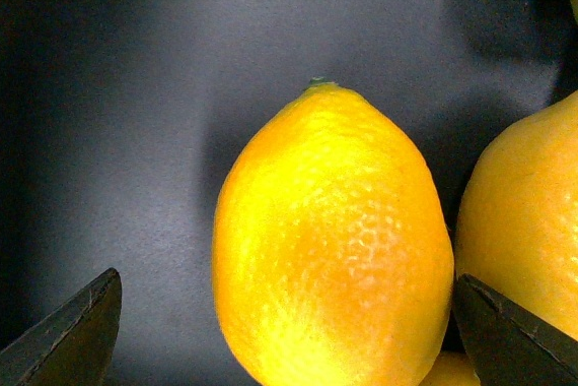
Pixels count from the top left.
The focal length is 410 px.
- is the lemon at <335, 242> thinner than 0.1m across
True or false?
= true
